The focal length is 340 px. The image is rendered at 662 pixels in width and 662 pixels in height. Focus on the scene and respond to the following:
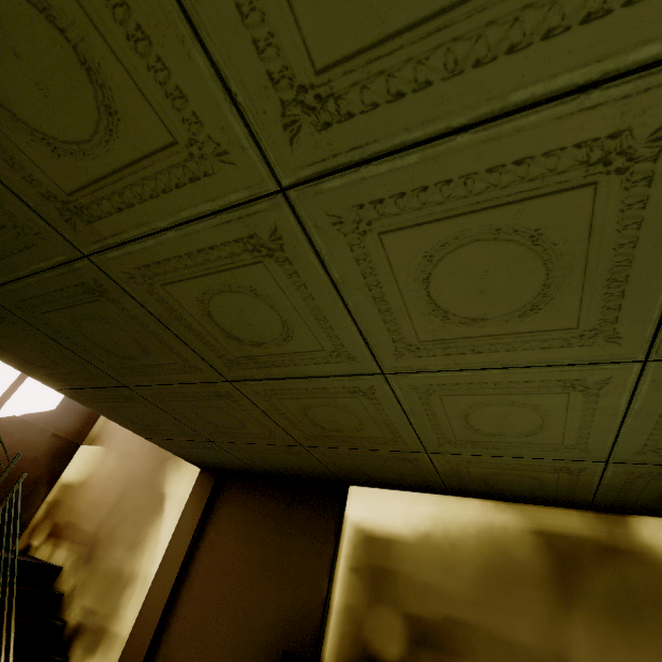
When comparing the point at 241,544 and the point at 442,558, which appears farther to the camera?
the point at 241,544

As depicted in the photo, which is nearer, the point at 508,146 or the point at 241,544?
the point at 508,146

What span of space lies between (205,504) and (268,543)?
0.99 meters

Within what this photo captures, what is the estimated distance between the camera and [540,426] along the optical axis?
5.78 ft

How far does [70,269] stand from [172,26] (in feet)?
3.98

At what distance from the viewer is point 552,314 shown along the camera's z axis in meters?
1.17

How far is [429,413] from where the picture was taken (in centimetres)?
190

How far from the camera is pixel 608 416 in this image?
1.57 meters

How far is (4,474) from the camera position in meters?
4.12

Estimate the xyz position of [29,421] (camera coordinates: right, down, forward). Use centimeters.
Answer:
(-450, 135, 516)

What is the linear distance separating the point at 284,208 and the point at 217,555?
3.81 m

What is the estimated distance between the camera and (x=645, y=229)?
2.90 ft

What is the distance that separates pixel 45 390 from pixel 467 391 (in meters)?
6.34

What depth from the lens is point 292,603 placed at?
298 cm

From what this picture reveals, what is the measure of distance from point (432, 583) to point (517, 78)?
321cm

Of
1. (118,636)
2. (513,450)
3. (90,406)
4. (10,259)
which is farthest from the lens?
(118,636)

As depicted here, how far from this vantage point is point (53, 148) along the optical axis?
1.08 metres

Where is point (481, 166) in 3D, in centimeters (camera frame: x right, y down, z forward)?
(37, -41, 85)

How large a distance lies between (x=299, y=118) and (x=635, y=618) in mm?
3346

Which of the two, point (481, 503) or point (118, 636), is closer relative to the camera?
point (481, 503)

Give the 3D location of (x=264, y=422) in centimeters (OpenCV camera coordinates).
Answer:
(-49, 68, 255)

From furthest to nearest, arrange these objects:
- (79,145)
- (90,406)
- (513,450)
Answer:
1. (90,406)
2. (513,450)
3. (79,145)

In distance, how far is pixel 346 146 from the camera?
88 centimetres
